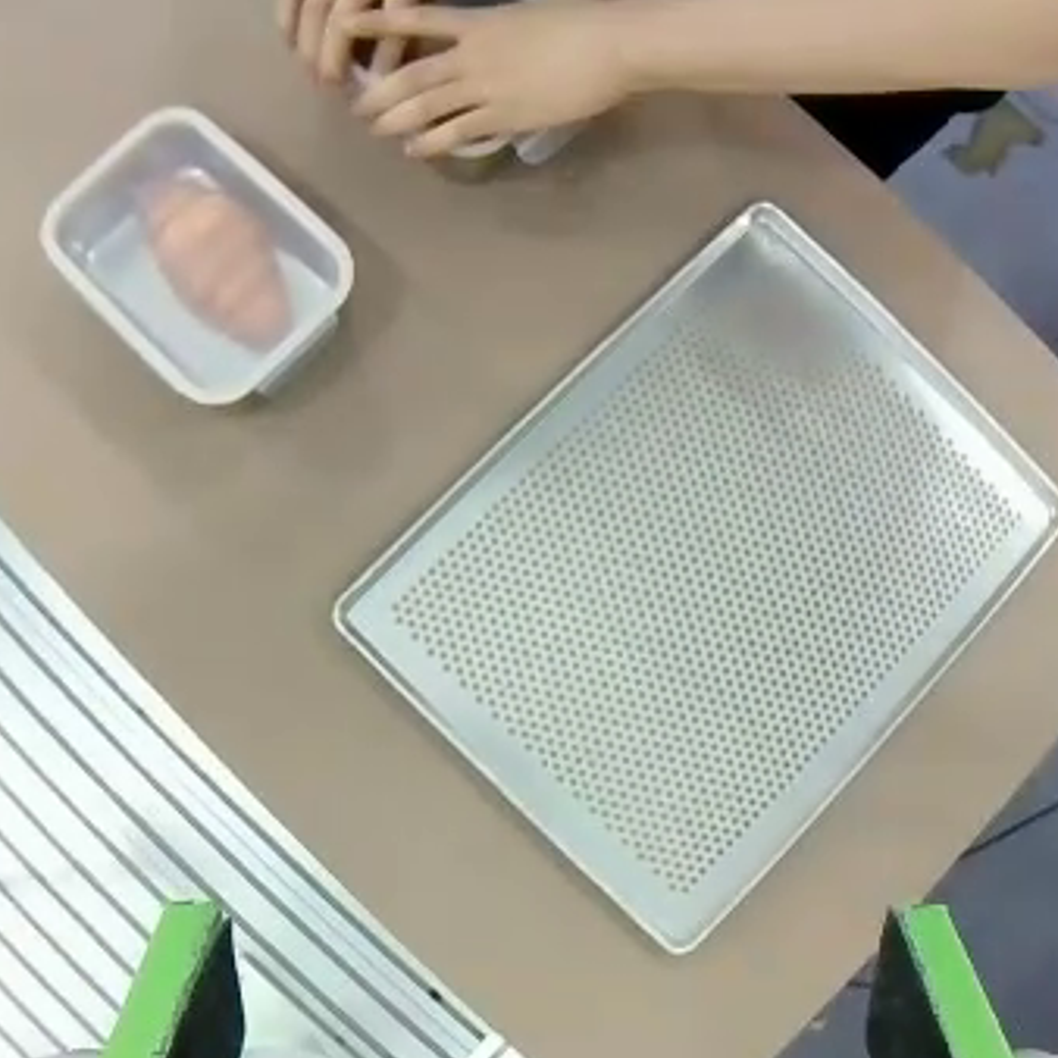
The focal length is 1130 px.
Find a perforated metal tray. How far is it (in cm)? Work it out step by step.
Location: (668, 615)
Endpoints: (542, 401), (880, 739)
Apparent size = sqrt((880 - 542)**2 + (739 - 401)**2) = 478 px
Real size ~ 30.6 cm
Distance from the camera = focal length * real size / apparent size = 1130 * 30.6 / 478 = 72.3 cm
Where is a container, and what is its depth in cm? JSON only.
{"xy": [92, 230], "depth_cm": 68.2}
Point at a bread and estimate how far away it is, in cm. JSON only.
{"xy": [211, 245], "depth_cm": 68.1}
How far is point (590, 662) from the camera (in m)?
0.699
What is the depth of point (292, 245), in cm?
70.3
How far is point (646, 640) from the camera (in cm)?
70.2
